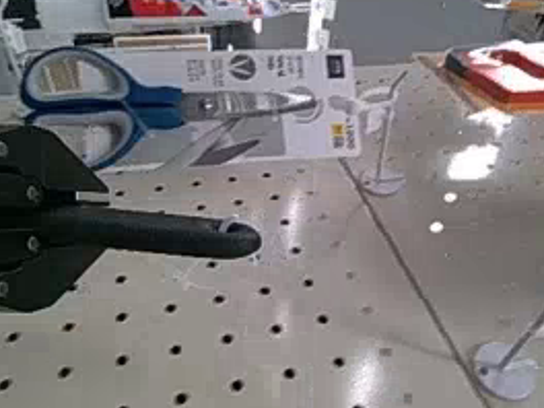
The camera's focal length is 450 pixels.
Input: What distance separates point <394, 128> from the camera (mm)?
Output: 434mm or so.
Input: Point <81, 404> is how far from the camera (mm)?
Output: I'd estimate 224mm.
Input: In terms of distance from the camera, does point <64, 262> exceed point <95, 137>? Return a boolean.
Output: false
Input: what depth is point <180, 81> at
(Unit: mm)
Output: Roughly 275mm from the viewpoint.
